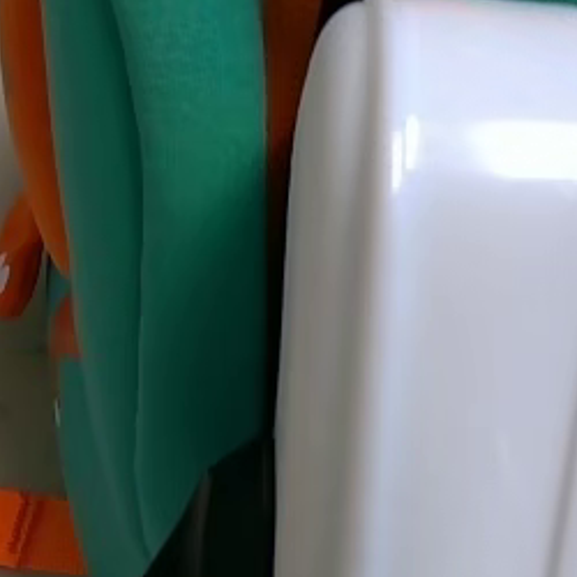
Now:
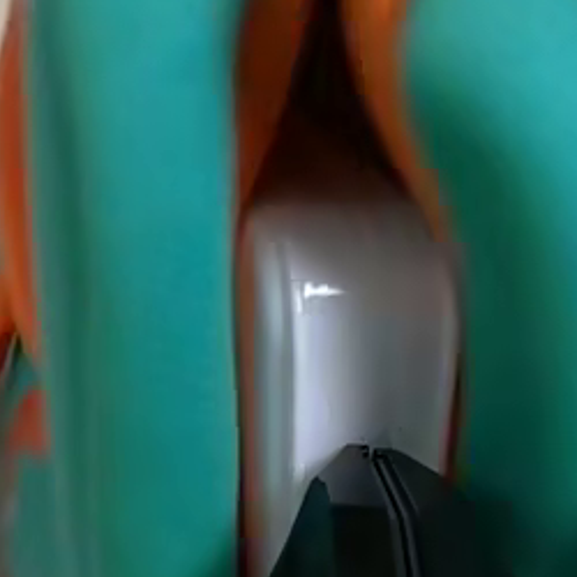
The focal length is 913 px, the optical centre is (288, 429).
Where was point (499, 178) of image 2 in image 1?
hidden
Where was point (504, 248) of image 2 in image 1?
hidden
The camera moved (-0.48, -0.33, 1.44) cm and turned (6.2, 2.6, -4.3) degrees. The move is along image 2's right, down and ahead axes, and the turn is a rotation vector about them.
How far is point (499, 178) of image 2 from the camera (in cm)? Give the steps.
In image 1: hidden, so can't triangulate
Estimated depth: about 11.7 cm
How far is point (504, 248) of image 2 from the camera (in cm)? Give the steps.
In image 1: hidden, so can't triangulate
Estimated depth: about 11.4 cm
